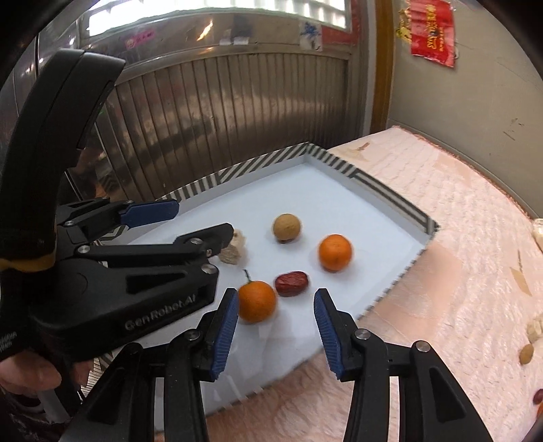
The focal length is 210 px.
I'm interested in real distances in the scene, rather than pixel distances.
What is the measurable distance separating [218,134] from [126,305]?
39.1cm

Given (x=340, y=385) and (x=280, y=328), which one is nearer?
(x=340, y=385)

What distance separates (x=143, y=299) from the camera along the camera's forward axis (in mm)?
61

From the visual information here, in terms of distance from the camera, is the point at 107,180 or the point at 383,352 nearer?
the point at 383,352

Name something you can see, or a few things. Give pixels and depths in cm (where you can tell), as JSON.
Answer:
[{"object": "pink bed cover", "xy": [458, 238]}, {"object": "stemmed orange", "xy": [256, 301], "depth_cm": 14.1}, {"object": "red date", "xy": [291, 283], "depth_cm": 16.3}]

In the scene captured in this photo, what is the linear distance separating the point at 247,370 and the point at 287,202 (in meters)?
0.19

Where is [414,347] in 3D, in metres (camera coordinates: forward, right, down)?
(0.062, 0.057, 0.043)

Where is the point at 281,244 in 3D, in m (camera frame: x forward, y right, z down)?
(0.207, 0.010, 0.005)

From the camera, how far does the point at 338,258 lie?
16.7 centimetres

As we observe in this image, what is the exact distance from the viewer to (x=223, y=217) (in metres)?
0.24

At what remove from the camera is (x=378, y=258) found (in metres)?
0.19

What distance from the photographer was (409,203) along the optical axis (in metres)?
0.19

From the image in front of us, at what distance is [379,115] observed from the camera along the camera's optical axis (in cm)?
59.1

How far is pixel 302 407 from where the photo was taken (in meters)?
0.11

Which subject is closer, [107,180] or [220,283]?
[220,283]

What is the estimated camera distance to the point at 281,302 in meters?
0.17

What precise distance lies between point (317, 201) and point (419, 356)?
0.687 feet

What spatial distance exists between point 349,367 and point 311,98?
558mm
